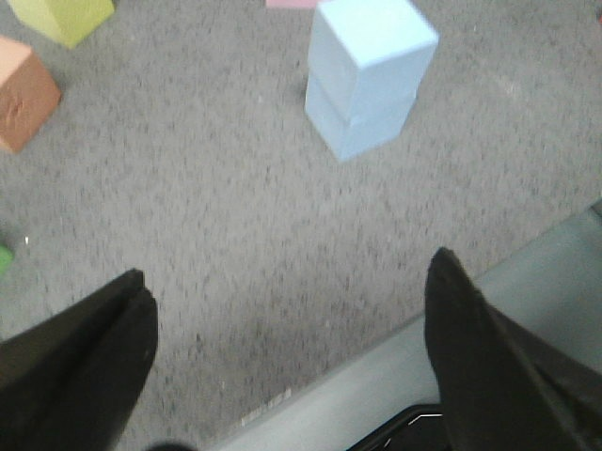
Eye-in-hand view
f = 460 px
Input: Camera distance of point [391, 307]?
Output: Somewhere near 0.332 meters.
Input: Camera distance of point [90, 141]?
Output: Somewhere near 0.373 meters.
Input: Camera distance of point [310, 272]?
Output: Somewhere near 0.339 meters.
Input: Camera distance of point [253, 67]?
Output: Somewhere near 0.416 meters.
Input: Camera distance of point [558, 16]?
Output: Somewhere near 0.469 meters.
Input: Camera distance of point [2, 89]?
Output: Somewhere near 0.325 meters.
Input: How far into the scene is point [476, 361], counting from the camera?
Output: It's 0.087 meters away.
